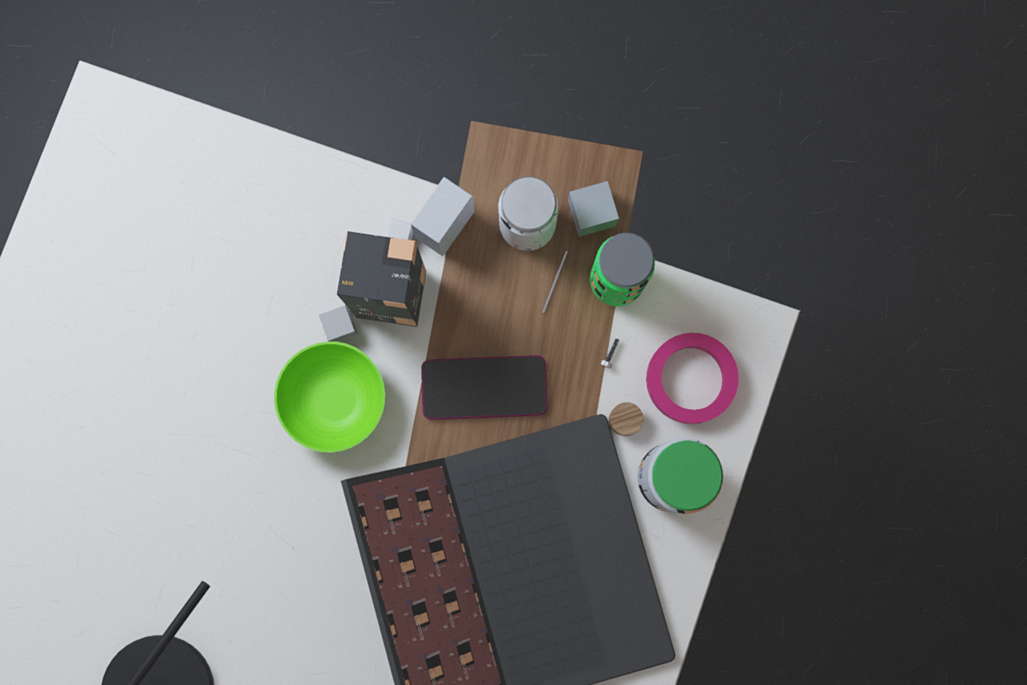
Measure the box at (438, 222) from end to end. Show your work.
True span: about 7.7 cm
Edge pixels: (424, 243), (462, 189)
Span in the image = sqrt((462 - 424)^2 + (243 - 189)^2) = 66 px
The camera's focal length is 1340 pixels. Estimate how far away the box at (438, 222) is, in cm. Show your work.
Depth = focal length * true span / span in the image = 1340 * 7.7 / 66 = 156.3 cm
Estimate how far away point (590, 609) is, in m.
1.58
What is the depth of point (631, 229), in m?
2.39
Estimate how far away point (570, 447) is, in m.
1.60
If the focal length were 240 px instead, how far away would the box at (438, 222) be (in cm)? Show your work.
Depth = focal length * true span / span in the image = 240 * 7.7 / 66 = 28.0 cm
